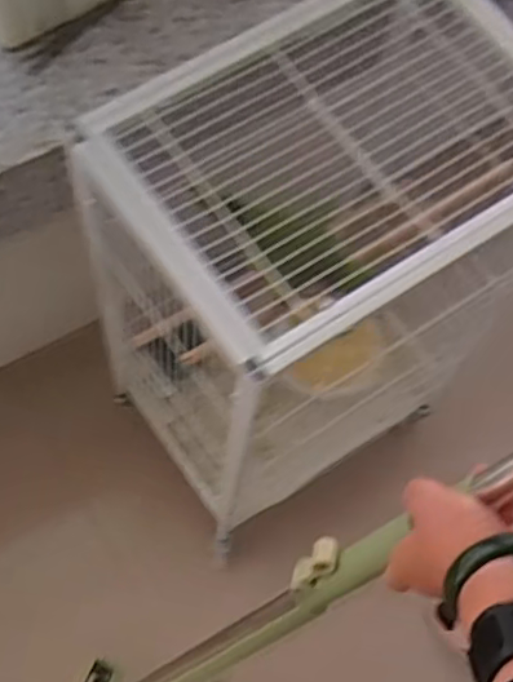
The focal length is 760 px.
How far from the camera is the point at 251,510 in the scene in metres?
1.22

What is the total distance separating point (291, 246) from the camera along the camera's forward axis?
0.72 metres

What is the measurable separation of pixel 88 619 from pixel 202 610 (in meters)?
0.26

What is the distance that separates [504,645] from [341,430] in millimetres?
813

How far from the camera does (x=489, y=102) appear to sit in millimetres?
816

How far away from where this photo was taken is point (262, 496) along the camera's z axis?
47.66 inches

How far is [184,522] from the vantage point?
5.296 ft

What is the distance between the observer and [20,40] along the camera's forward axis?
0.89m

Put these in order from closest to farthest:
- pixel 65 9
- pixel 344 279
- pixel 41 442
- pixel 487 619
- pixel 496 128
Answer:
pixel 487 619 < pixel 344 279 < pixel 496 128 < pixel 65 9 < pixel 41 442

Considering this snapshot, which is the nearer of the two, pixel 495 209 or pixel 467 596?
pixel 467 596

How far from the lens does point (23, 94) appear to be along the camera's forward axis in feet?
2.86

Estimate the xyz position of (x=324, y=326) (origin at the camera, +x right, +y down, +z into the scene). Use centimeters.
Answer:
(5.7, -0.8, 67.3)

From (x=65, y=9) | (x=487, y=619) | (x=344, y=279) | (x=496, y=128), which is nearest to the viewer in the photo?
(x=487, y=619)

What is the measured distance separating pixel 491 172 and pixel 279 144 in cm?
20.0

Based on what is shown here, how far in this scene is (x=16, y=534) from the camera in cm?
159.2

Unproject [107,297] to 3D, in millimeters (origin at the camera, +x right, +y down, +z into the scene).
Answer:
(-208, -55, 1077)

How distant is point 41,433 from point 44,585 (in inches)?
15.17

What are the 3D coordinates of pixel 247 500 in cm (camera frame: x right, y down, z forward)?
(-1.5, 26.0, 120.9)

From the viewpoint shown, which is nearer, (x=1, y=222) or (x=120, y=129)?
(x=120, y=129)

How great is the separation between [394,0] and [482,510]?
59.4cm

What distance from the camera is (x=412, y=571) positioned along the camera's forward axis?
496mm

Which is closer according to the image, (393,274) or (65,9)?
(393,274)

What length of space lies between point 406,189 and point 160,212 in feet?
0.76
